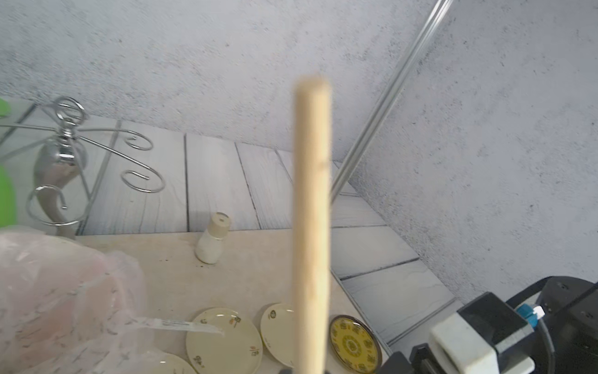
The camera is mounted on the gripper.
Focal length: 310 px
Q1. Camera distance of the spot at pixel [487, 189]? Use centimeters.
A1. 71.2 centimeters

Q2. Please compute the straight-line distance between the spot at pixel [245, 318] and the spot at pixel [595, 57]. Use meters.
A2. 0.827 meters

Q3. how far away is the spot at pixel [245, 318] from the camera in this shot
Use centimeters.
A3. 64.7 centimeters

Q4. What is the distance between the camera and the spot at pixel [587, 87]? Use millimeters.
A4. 601 millimeters

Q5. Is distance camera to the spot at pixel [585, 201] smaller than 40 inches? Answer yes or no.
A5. yes

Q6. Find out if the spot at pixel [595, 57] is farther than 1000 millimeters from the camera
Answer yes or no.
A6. no

